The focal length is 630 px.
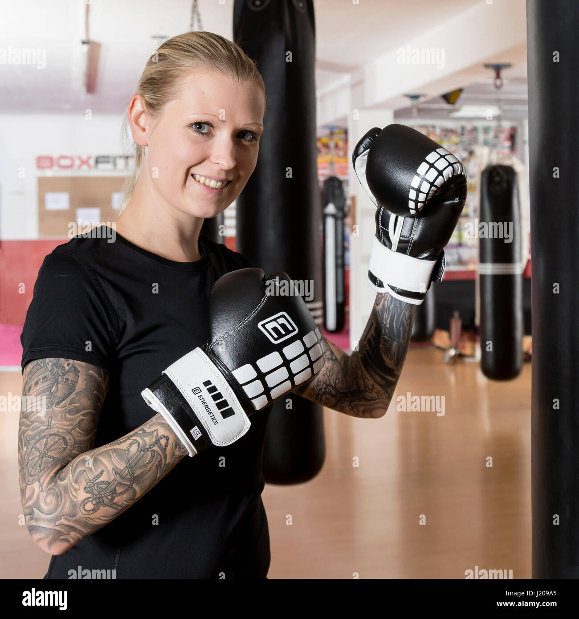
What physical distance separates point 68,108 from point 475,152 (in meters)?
4.96

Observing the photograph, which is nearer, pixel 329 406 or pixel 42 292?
pixel 42 292

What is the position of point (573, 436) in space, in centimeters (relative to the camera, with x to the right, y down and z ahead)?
(50, 22, 111)

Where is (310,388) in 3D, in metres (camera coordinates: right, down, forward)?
(0.04, 0.15, 1.23)

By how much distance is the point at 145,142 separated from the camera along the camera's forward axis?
1.01 meters

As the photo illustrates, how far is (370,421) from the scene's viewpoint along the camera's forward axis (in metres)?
4.49

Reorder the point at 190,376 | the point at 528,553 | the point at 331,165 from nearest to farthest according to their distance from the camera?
1. the point at 190,376
2. the point at 528,553
3. the point at 331,165

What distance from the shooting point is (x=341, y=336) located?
7.29 metres

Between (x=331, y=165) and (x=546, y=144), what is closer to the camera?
(x=546, y=144)

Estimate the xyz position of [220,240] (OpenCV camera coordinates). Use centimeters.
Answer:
(-26, -27, 244)

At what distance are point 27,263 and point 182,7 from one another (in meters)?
3.81

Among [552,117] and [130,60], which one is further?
[130,60]

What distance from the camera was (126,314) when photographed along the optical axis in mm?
907

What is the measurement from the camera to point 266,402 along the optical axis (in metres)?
0.89

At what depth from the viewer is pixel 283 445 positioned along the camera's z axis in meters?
2.04

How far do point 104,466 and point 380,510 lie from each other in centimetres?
238

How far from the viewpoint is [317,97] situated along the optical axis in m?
7.25

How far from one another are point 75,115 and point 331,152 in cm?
330

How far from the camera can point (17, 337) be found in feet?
22.1

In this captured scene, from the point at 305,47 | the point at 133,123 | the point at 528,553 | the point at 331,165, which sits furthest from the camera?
the point at 331,165

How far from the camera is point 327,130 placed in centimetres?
786

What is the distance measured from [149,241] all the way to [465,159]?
7332mm

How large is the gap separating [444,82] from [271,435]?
11.5ft
